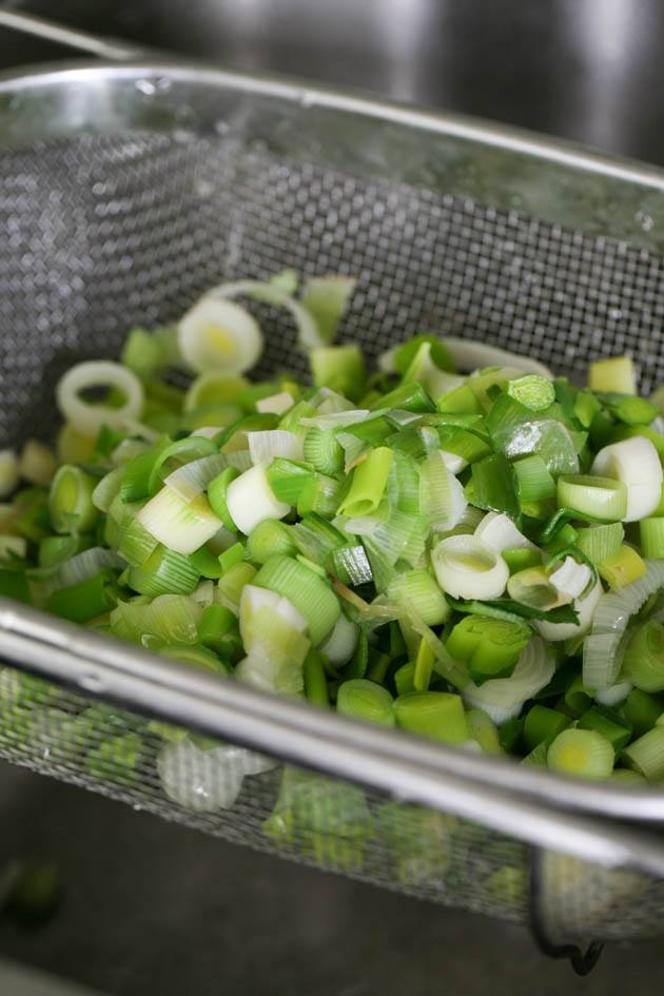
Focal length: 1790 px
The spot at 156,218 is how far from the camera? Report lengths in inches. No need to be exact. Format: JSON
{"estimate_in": 18}
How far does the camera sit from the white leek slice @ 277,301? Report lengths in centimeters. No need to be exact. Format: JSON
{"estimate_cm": 47}
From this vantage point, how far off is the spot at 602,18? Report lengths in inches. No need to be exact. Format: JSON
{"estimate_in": 19}
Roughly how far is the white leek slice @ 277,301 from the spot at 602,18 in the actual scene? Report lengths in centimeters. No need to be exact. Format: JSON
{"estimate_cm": 12}
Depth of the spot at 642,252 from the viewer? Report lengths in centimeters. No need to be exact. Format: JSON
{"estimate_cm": 43}
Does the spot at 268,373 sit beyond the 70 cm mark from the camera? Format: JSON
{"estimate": false}
